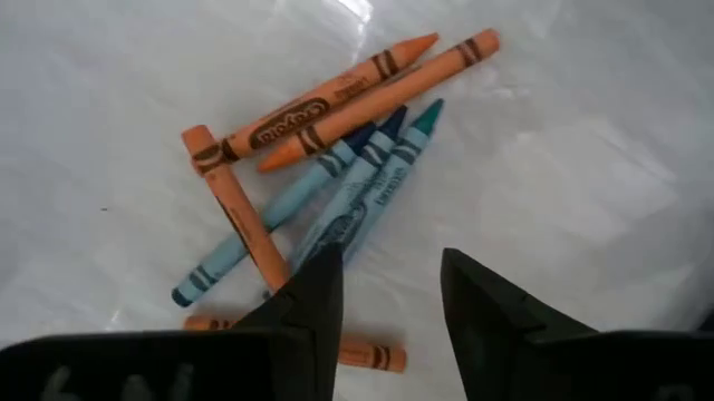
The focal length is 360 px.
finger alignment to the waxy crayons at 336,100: 0.7 inches to the left, 1.8 inches up
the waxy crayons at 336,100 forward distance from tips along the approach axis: 1.4 inches
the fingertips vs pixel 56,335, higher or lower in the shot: higher
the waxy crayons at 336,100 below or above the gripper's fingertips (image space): above
